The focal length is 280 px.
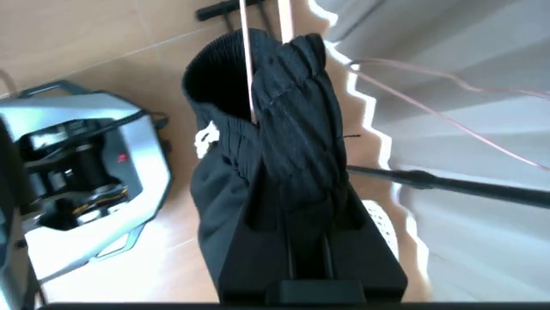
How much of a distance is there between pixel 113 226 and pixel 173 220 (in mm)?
326

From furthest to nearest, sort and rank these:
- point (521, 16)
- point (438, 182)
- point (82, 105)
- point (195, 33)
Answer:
point (195, 33) > point (82, 105) > point (521, 16) > point (438, 182)

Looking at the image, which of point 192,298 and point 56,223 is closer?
point 56,223

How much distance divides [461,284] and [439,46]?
107.4 centimetres

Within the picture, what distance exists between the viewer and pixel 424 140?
1109 mm

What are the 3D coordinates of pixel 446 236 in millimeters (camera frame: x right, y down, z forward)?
(767, 345, 1195)

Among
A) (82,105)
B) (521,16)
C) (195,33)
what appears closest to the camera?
(521,16)

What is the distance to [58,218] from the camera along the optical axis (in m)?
0.933

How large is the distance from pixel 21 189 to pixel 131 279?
970mm

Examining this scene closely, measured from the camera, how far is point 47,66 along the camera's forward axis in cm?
109.6

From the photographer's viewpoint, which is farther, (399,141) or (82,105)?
(399,141)

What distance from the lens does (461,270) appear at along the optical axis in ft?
3.921

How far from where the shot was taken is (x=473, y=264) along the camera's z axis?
3.588ft

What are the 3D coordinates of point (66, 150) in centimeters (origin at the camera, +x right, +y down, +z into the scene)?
(-69.9, -2.6, 92.1)

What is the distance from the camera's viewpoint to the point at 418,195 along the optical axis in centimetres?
126.0

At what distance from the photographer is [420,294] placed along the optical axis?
1.484 metres

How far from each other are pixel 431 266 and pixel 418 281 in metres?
0.123

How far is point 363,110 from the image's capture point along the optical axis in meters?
1.377

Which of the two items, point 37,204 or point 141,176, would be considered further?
point 141,176

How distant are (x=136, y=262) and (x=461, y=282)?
58.14 inches

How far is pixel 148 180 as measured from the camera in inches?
37.27

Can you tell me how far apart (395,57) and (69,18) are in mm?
1315

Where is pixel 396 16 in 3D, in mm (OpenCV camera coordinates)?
(432, -490, 942)
